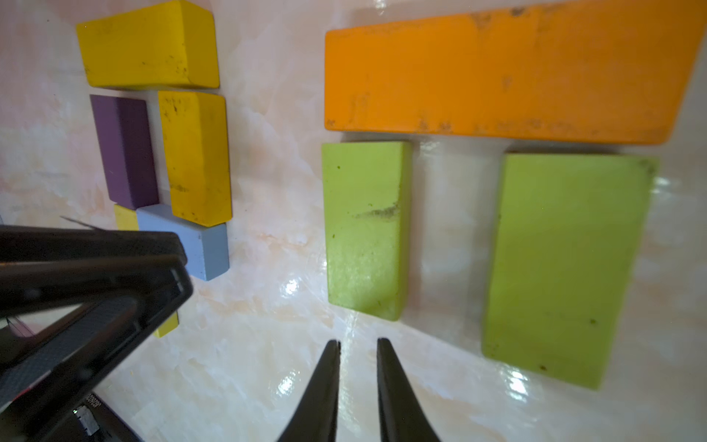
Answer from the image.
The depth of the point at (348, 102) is 82 mm.
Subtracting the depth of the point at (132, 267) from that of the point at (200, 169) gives 45 mm.
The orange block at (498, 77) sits 64 mm from the camera.
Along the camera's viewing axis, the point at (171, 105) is 117 mm out.
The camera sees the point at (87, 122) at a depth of 180 mm.
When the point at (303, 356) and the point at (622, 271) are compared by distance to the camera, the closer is the point at (622, 271).
